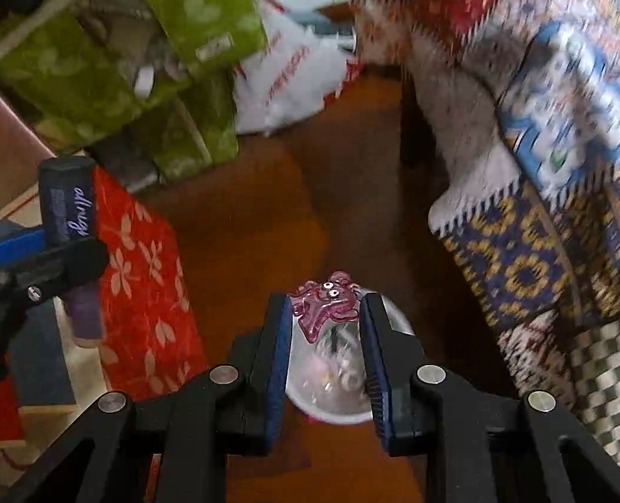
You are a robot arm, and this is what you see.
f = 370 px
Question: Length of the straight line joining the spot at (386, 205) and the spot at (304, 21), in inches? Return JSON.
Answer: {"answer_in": 22.5}

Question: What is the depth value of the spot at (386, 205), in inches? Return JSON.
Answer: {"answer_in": 29.2}

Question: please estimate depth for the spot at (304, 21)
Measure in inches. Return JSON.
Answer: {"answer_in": 33.7}

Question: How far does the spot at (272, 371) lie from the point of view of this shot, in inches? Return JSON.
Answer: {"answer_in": 3.4}

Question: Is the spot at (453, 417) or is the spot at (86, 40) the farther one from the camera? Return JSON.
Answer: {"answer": "spot at (86, 40)"}

